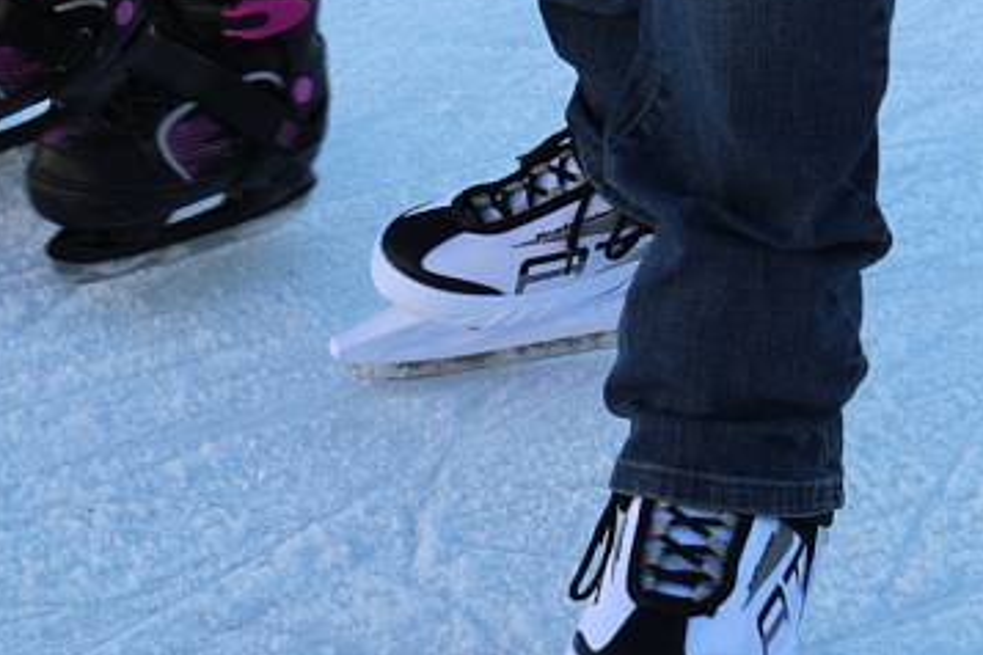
camera range to the white skate boot located at (681, 634) (m): 2.4
camera depth of the hockey skate blade located at (466, 342) (m): 2.8
the jeans cuff located at (733, 466) distance from lens (m): 2.4
the jeans cuff located at (733, 466) to the white skate boot located at (681, 634) straight line (m): 0.1
